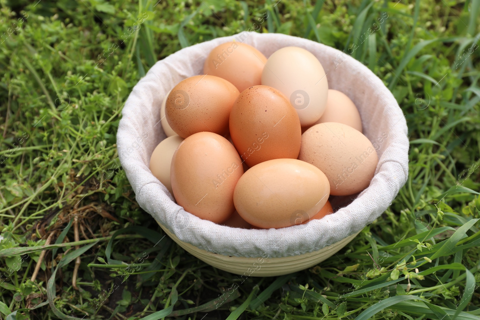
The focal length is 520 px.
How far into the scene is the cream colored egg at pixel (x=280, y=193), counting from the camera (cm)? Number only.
29.3

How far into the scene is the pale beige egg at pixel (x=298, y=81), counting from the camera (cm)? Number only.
34.6

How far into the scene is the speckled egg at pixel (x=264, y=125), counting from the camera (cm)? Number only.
31.6

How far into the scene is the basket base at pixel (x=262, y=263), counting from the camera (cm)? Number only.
31.1

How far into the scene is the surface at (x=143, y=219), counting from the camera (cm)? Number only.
38.8

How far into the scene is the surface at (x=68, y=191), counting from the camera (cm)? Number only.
38.8

